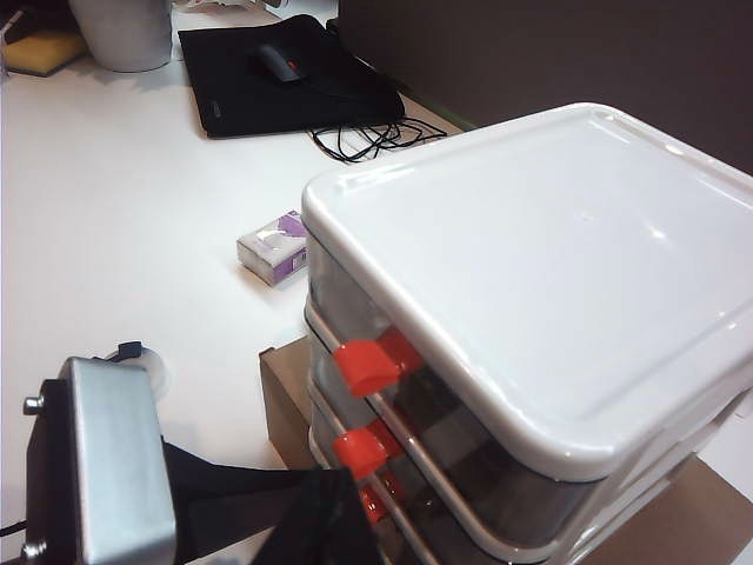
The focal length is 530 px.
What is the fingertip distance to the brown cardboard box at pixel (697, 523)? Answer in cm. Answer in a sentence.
From the fingertips, the distance to the brown cardboard box at pixel (697, 523) comes to 25.5cm.

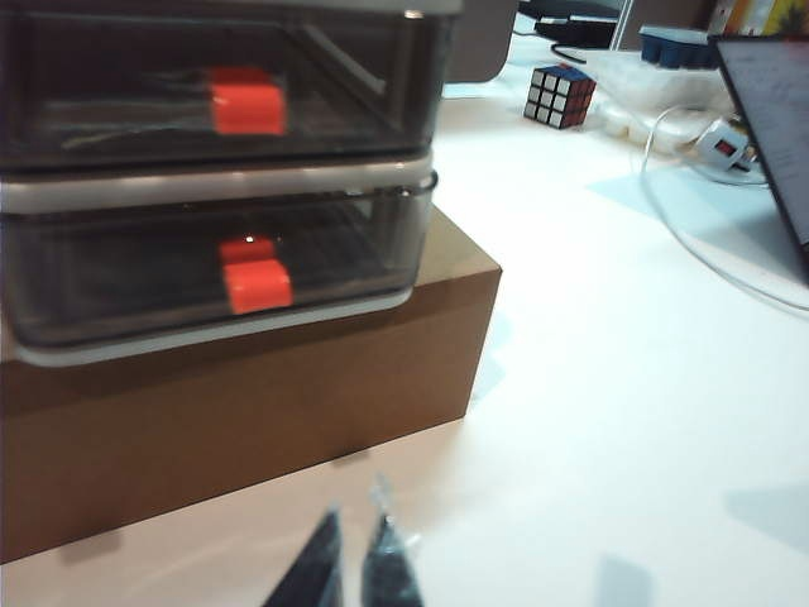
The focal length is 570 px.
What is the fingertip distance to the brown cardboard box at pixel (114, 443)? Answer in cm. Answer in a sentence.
From the fingertips, the distance to the brown cardboard box at pixel (114, 443) comes to 15.5cm.

